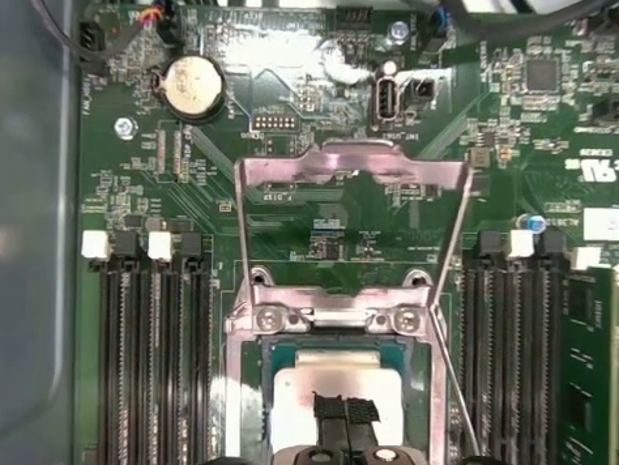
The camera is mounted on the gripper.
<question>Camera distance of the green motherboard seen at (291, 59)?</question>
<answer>Roughly 182 mm.</answer>
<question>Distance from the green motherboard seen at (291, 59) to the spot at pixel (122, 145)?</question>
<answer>About 67 mm, straight-line.</answer>
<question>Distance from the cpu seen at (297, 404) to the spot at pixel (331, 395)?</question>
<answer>12 mm</answer>
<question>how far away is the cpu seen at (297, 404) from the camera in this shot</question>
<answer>It's roughly 172 mm from the lens.</answer>
